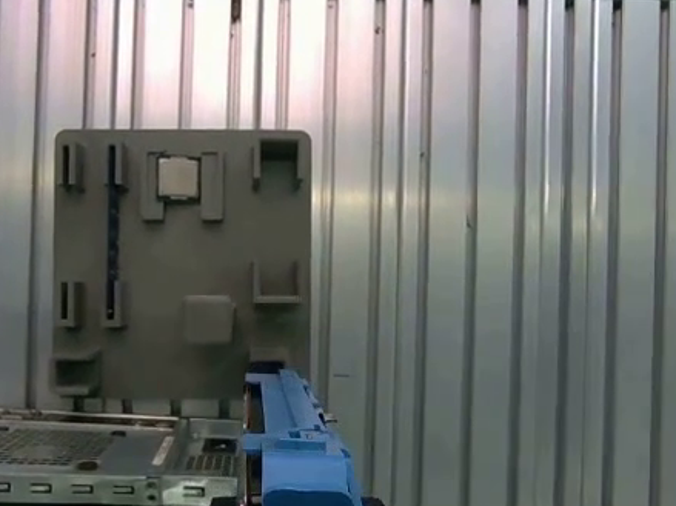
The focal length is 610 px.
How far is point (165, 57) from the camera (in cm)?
50.2
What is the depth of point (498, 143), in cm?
50.5
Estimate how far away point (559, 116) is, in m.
0.506
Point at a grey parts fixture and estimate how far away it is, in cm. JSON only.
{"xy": [182, 260], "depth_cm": 49.1}
